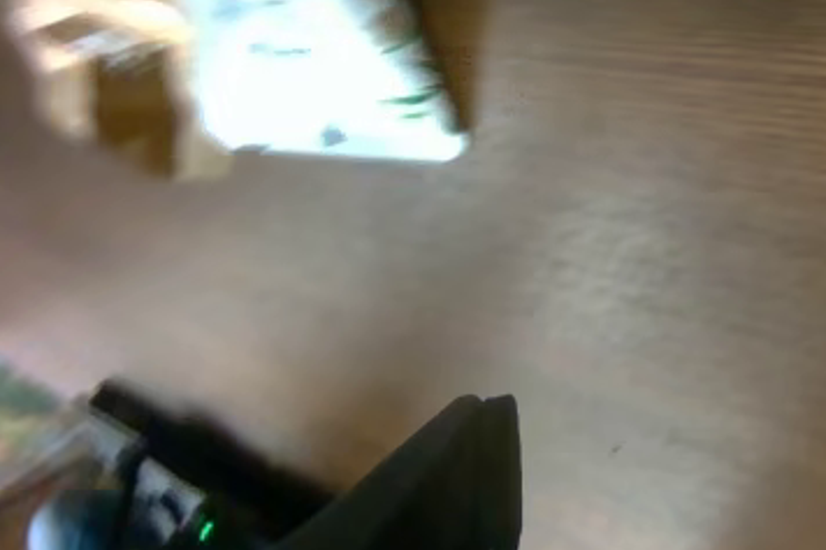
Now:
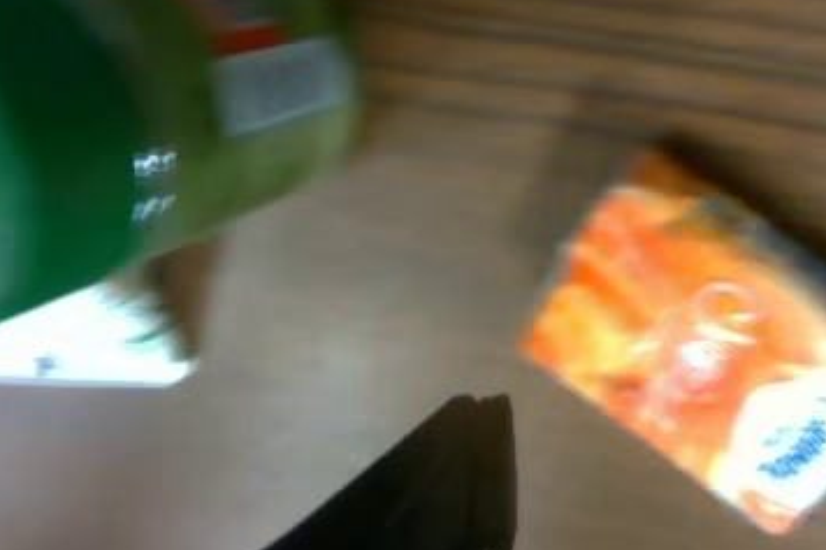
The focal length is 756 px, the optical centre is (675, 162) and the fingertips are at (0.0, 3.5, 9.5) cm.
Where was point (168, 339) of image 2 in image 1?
[439, 104]
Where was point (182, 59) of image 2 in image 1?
out of view
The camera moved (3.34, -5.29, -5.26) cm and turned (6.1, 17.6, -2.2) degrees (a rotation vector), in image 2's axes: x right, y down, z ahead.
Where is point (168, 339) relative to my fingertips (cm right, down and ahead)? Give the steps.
In image 1: (439, 104)
Lens distortion: small
With the camera's turn undone = (439, 104) rotated by (-6.1, -17.6, 2.2) degrees = (150, 167)
Parallax in y = 167 - 339 = -172 px
Pixels from centre = 167 - 162 = 5 px
Depth = (focal length * move down - pixels from centre * move ahead) / parallax = (756 * (-5.29) - 5 * (-5.26)) / (-172) = (-3999.24 - (-26.3)) / (-172) = -3972.94 / (-172) = 23.1 cm
Right of the camera ≈ -15.7 cm
Down from the camera ≈ 5.5 cm
Offset = (right, down, depth) - fingertips = (-15.7, 5.5, 23.1) - (0.0, 3.5, 9.5) = (-15.7, 2.0, 13.6) cm
Between the fingers? no
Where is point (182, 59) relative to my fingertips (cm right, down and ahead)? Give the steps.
In image 1: out of view, so can't triangulate
Depth ≈ 13.7 cm
Right of the camera = (x - centre x) * depth / focal length = (182 - 675) * 13.7 / 756 = -8.9 cm
Down from the camera = (y - centre y) * depth / focal length = (59 - 162) * 13.7 / 756 = -1.9 cm
Offset = (right, down, depth) - fingertips = (-8.9, -1.9, 13.7) - (0.0, 3.5, 9.5) = (-8.9, -5.4, 4.2) cm
Between the fingers? no
